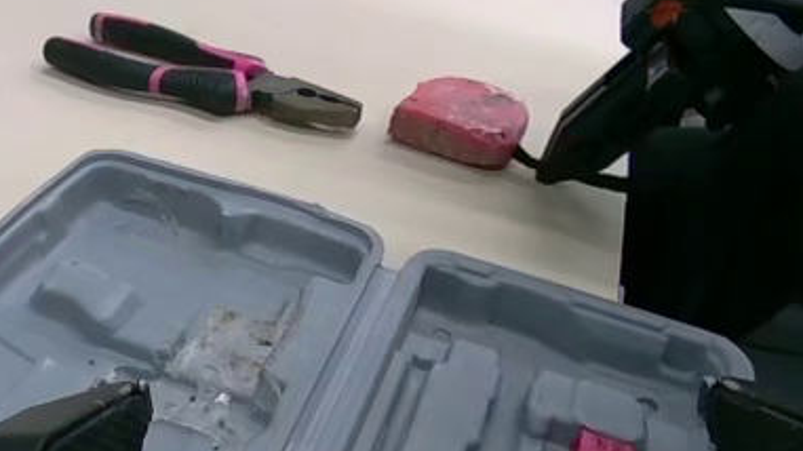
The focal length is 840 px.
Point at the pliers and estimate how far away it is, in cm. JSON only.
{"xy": [224, 83], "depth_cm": 39.9}
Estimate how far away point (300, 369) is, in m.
0.25
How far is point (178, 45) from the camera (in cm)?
43.3
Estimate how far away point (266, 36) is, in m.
0.48
